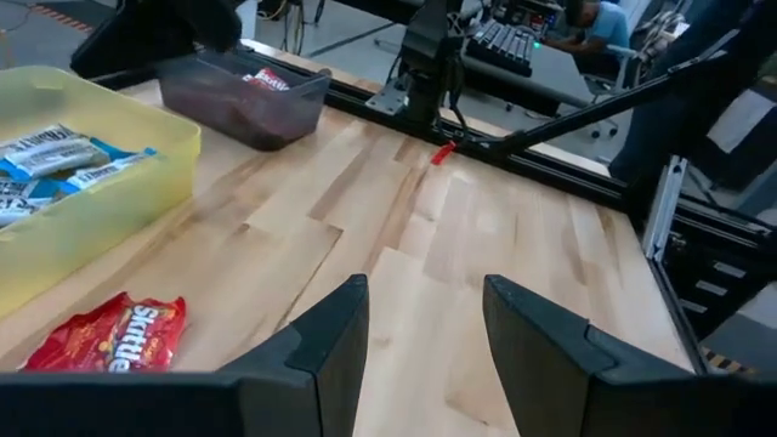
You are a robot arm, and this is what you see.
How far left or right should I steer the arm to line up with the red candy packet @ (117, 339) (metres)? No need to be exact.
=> Left by 0.18 metres
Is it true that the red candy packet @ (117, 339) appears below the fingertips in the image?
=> Yes
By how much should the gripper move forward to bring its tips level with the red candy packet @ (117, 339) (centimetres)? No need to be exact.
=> 11 centimetres
